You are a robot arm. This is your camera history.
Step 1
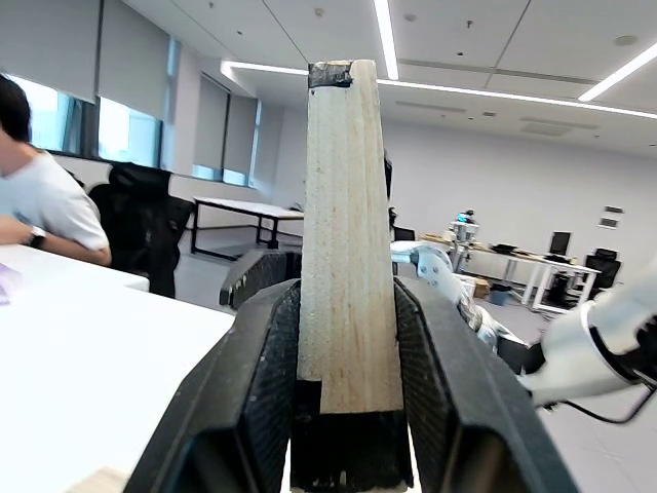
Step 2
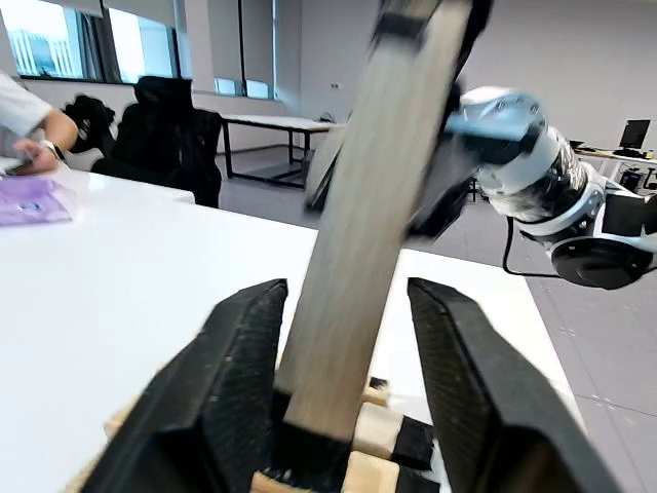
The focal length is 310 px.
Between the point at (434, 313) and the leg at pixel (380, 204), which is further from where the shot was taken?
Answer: The leg at pixel (380, 204)
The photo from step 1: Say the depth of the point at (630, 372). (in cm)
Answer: 23.6 cm
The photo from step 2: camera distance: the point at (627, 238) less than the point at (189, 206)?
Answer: Yes
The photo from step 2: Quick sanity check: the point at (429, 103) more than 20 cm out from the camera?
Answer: No
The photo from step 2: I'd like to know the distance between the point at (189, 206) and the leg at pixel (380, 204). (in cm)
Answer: 71.5 cm
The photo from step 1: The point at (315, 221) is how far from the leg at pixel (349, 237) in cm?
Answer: 1.2 cm
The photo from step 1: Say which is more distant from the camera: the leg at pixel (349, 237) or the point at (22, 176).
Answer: The point at (22, 176)
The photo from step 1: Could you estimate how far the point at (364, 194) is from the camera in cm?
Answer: 9.7 cm
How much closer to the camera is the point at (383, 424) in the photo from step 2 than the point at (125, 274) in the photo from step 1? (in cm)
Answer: 49.8 cm
